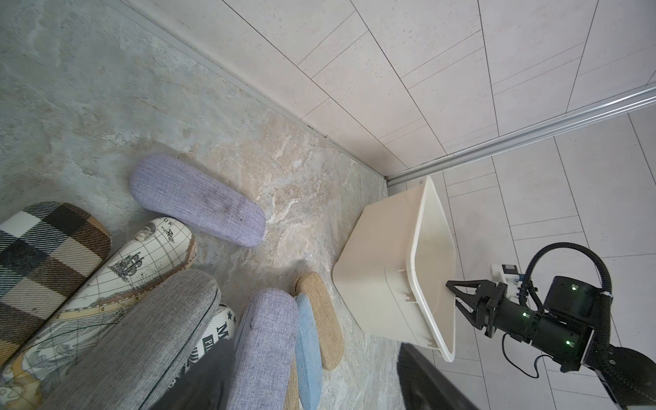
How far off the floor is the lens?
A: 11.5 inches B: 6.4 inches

A

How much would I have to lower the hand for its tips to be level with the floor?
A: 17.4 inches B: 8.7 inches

B

